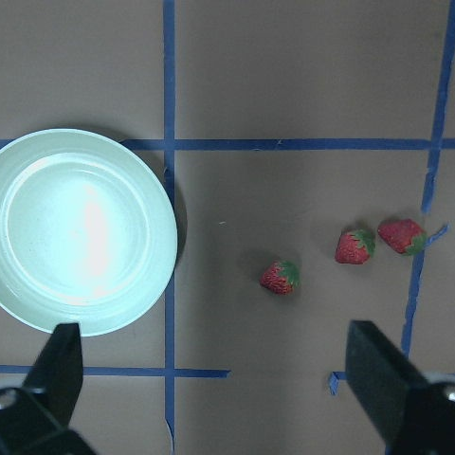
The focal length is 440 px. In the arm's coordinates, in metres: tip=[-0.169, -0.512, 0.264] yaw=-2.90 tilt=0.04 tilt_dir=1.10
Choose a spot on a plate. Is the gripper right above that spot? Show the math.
Plate: at (71, 234)
Going straight down, the gripper lands at: (206, 202)
Gap right in the picture ≈ -0.129 m
Gap up in the picture ≈ -0.029 m
Picture right, in the arm's axes = (cos(yaw), sin(yaw)) = (cos(-2.90), sin(-2.90)) = (-0.971, -0.239)
Picture up, in the arm's axes = (-sin(yaw), cos(yaw)) = (0.239, -0.971)
Move = gap right × picture right + gap up × picture up = -0.129 × (-0.971, -0.239) + (-0.029) × (0.239, -0.971) = (0.118, 0.059) m
Target = tip + move = (-0.169, -0.512) + (0.118, 0.059) = (-0.051, -0.453) m
Length of the move = √(0.118² + 0.059²) = 0.132 m
Lined up (within 0.02 m)? 0.132 ≥ 0.02, so no
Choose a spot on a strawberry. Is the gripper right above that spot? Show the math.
Strawberry: at (282, 277)
Going straight down, the gripper lands at: (206, 202)
Gap right in the picture ≈ 0.068 m
Gap up in the picture ≈ -0.066 m
Picture right, in the arm's axes = (cos(yaw), sin(yaw)) = (cos(-2.90), sin(-2.90)) = (-0.971, -0.239)
Picture up, in the arm's axes = (-sin(yaw), cos(yaw)) = (0.239, -0.971)
Move = gap right × picture right + gap up × picture up = 0.068 × (-0.971, -0.239) + (-0.066) × (0.239, -0.971) = (-0.082, 0.048) m
Target = tip + move = (-0.169, -0.512) + (-0.082, 0.048) = (-0.251, -0.464) m
Length of the move = √((-0.082)² + 0.048²) = 0.095 m
Lined up (within 0.02 m)? 0.095 ≥ 0.02, so no
